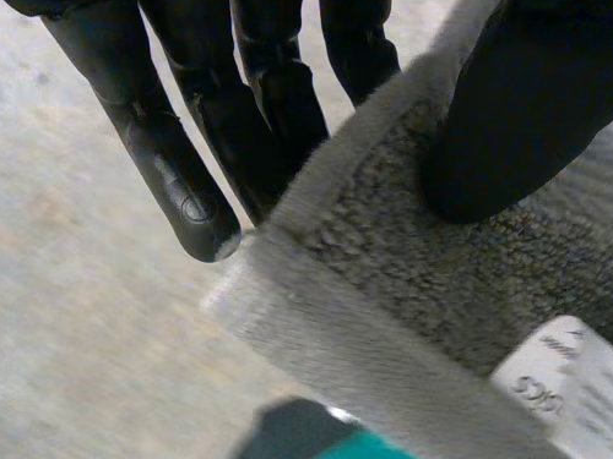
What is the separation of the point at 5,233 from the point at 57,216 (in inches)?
2.09

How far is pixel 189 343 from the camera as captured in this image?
572 mm

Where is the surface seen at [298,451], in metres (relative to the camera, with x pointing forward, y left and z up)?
(0.298, 0.005, -0.140)

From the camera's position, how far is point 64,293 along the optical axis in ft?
1.773

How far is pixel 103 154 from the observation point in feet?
1.818

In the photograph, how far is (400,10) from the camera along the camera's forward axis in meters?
0.650

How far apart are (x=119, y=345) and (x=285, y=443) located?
0.314 meters

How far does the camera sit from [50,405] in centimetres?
53.4

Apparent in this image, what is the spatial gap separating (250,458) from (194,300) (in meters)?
0.275

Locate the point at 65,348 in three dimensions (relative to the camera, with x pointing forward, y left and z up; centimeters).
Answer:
(53.9, 26.6, -13.2)

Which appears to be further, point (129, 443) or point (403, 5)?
point (403, 5)

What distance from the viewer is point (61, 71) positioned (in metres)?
0.547

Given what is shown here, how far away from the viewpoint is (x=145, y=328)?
560 millimetres

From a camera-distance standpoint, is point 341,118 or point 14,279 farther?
point 341,118

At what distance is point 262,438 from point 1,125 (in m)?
0.439

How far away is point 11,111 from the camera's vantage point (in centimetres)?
53.3
